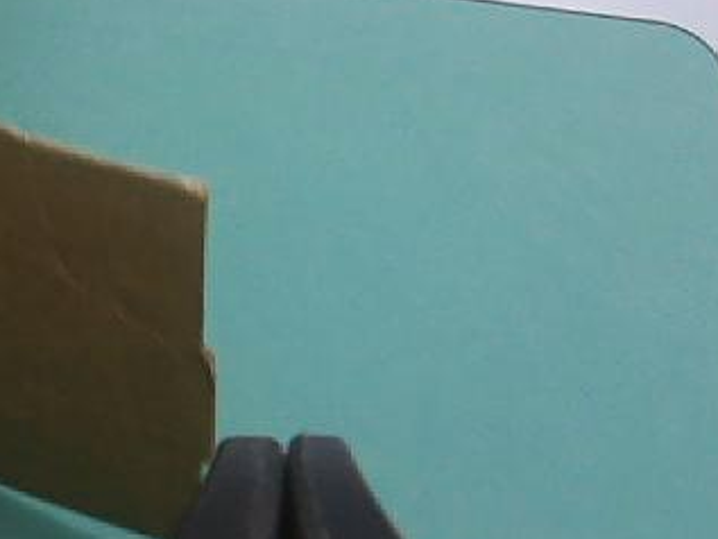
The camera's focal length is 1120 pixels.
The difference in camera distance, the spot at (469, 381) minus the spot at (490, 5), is -11.7 cm.
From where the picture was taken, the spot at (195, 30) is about 52.8 cm away.
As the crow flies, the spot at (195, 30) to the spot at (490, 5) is 15.8 cm.
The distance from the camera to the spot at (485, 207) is 51.5 cm.
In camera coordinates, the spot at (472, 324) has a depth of 48.1 cm.
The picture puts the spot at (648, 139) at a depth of 55.8 cm.
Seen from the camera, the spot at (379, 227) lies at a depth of 49.6 cm.
